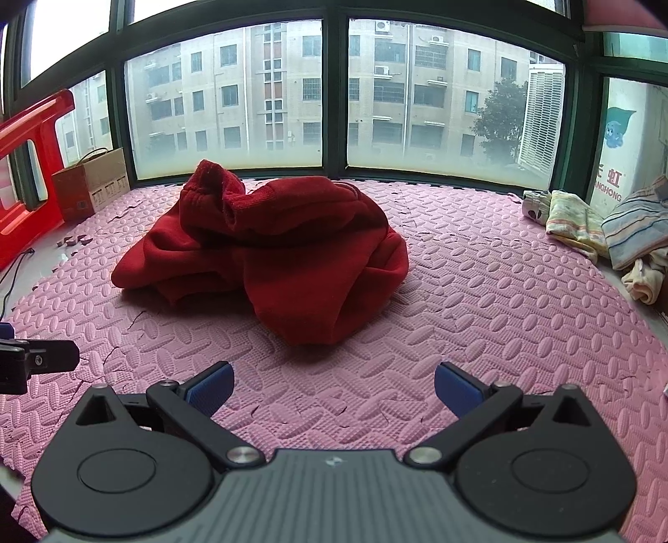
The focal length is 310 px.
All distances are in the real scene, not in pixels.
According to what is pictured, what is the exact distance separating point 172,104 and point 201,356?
734 mm

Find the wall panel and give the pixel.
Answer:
(614,184)

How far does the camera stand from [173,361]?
224mm

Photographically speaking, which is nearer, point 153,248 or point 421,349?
point 421,349

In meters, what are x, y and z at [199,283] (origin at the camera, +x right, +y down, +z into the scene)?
(-0.126, -0.005, 0.275)

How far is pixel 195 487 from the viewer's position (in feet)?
0.140

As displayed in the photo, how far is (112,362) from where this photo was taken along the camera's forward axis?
215 millimetres

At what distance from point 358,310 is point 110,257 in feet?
1.264

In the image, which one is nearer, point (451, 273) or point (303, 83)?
point (451, 273)

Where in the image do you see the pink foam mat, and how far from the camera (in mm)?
(480, 313), 276 mm

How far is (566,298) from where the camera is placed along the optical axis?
0.292 meters

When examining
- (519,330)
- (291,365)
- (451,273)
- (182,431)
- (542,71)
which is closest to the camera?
(182,431)

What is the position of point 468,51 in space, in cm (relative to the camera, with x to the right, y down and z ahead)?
(30.8, -54.2, 50.3)

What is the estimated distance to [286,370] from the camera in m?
0.223

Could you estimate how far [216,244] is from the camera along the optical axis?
0.277 metres

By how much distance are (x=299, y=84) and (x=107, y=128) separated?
57.9 centimetres

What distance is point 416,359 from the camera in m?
0.231

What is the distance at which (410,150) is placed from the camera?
66.8 centimetres

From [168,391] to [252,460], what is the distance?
39mm
